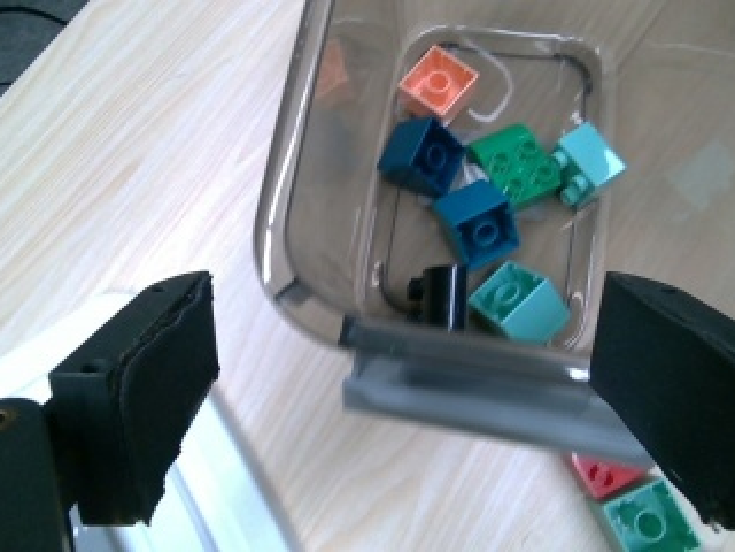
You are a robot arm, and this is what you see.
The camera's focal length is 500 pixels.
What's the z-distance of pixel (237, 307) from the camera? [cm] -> 28.5
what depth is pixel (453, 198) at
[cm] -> 26.8
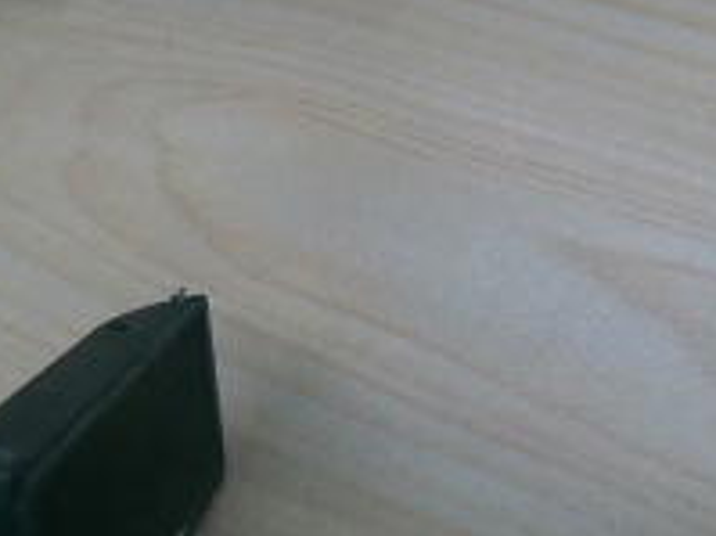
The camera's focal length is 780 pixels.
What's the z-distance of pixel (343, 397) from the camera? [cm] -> 11.0
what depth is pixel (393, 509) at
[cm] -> 10.2
